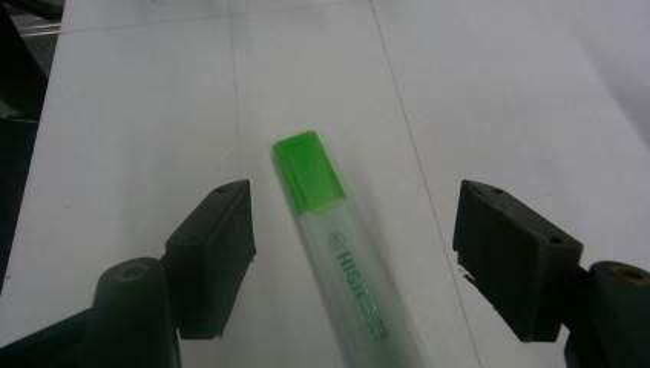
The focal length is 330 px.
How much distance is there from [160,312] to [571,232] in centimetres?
17.7

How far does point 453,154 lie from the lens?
0.569ft

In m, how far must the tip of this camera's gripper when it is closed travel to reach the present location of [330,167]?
0.046

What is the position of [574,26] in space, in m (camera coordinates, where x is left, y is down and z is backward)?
(-0.160, -0.101, -0.210)

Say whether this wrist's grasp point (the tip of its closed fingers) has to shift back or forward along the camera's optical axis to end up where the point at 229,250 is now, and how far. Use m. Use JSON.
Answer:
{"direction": "back", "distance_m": 0.032}

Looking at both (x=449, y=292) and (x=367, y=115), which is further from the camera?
(x=367, y=115)

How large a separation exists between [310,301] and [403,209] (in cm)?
6.1

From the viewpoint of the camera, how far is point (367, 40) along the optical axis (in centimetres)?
20.4

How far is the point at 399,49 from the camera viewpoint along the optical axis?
0.202 m

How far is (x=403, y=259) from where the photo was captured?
0.495ft

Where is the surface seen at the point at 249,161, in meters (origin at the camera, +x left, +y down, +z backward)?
(0.038, -0.012, -0.171)

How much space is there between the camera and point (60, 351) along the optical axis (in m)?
0.056

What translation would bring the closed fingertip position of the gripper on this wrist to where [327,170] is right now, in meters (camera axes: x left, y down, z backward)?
(0.007, -0.015, -0.041)

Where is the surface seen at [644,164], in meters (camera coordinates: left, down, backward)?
(-0.167, -0.010, -0.172)

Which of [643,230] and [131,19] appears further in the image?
[131,19]

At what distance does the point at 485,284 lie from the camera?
88 mm

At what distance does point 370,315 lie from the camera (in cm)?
12.8

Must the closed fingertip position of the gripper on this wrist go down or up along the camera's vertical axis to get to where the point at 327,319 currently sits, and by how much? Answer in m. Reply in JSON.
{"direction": "down", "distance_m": 0.049}

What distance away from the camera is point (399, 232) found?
0.513ft

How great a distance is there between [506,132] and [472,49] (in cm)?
6.0

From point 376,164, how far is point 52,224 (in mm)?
160

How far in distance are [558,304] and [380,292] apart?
0.071 m

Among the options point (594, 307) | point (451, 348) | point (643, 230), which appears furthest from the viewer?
point (643, 230)

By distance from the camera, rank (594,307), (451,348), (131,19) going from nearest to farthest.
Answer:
(594,307) → (451,348) → (131,19)

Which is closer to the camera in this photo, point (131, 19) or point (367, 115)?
point (367, 115)

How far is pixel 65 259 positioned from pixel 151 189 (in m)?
0.048

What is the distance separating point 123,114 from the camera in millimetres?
182
